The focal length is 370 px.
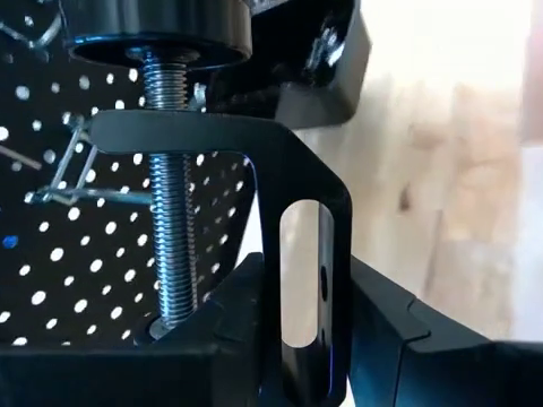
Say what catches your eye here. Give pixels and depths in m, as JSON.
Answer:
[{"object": "c-clamp", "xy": [270, 217], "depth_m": 0.081}]

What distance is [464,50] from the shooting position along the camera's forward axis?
0.945 ft

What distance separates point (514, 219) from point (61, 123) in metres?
0.271

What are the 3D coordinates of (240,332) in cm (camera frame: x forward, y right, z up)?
(6.1, -0.5, -2.2)

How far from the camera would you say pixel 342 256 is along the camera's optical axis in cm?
8.6

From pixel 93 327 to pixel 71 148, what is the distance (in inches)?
4.37

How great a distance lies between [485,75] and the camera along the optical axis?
0.879 feet

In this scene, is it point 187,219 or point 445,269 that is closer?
point 187,219

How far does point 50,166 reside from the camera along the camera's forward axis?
0.664 feet

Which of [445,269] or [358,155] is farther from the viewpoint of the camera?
[358,155]

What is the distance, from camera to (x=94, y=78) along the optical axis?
0.219 metres

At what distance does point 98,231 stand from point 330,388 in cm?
19.0

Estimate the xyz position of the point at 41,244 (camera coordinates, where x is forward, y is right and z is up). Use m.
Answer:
(0.204, -0.129, -0.023)

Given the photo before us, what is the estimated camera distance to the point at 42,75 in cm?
19.8

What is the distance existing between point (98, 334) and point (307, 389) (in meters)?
0.188

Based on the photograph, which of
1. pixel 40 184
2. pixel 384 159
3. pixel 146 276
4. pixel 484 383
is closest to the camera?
pixel 484 383

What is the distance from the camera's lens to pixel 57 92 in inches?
8.03

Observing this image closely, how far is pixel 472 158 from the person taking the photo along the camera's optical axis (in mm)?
250
